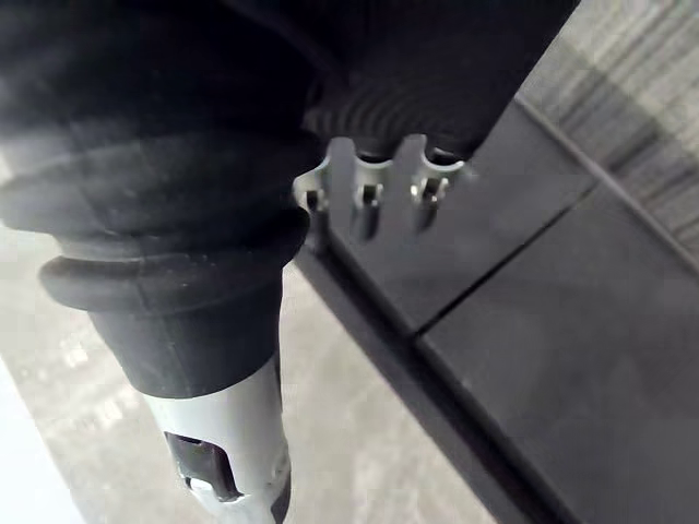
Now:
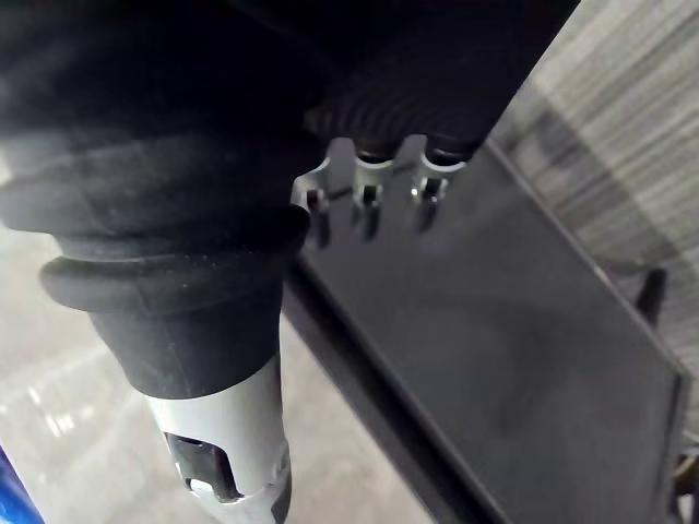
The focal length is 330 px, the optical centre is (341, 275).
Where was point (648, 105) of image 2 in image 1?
out of view
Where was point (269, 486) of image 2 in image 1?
on the gripper
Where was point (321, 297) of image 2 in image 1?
[471, 423]
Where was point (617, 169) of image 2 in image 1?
out of view
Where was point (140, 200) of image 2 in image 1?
on the gripper
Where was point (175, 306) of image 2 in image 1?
on the gripper
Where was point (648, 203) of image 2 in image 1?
out of view
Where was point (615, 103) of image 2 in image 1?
out of view
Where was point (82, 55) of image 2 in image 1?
on the gripper
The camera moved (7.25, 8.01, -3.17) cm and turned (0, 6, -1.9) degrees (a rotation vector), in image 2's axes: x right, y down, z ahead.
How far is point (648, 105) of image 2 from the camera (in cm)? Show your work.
Same point in image 1: out of view, so can't triangulate
Estimated depth ≈ 48.4 cm
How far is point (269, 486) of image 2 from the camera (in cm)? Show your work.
Same point in image 1: it moves with the camera, so can't triangulate
Estimated depth ≈ 7.6 cm
